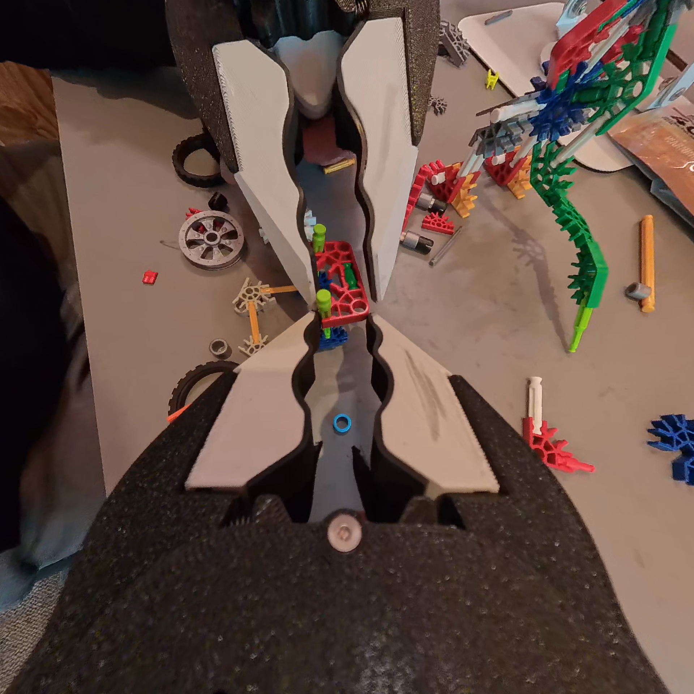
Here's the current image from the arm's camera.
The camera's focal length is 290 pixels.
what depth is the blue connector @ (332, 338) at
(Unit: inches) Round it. 6in.
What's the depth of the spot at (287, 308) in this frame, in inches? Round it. 7in.
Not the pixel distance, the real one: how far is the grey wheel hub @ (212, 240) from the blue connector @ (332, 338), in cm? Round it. 10cm.
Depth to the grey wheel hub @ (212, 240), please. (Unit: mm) 187mm.
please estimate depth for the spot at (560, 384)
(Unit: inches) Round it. 7in.
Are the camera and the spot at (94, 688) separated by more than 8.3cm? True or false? False.
